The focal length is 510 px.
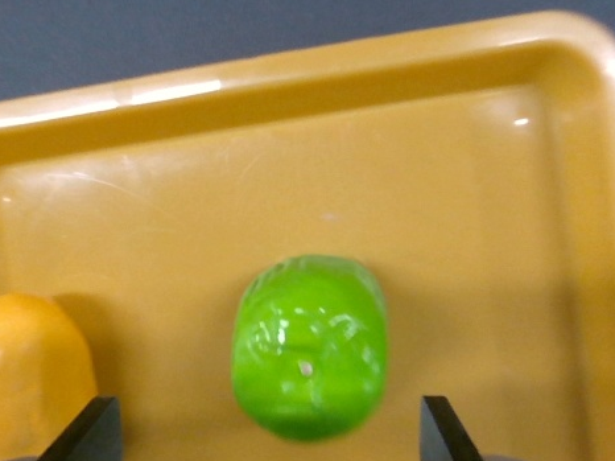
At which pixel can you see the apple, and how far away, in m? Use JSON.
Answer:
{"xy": [308, 346], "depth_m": 0.185}

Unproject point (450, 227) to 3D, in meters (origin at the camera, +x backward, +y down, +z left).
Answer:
(-0.251, -0.001, -0.070)

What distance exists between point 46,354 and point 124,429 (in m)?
0.070

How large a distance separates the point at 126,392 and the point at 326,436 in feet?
0.395

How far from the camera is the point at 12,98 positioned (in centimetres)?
25.3

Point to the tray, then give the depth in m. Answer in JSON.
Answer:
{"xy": [502, 208], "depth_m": 0.249}

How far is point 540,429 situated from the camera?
0.253 metres

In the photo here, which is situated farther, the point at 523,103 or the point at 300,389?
the point at 523,103

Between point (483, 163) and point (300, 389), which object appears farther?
point (483, 163)

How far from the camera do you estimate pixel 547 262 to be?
24.9cm

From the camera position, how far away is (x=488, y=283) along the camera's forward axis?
9.88 inches

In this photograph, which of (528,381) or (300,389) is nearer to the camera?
(300,389)

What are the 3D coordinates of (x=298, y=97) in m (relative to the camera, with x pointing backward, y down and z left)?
(-0.239, -0.062, 0.004)

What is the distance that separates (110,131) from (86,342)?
0.108 metres

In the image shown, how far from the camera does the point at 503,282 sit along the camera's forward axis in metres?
0.251

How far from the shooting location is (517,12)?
0.802 ft

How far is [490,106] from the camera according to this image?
24.8cm

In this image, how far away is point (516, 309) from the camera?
0.823ft

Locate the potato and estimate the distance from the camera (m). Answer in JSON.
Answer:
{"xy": [17, 371], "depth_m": 0.205}

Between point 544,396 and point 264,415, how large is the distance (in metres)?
0.147
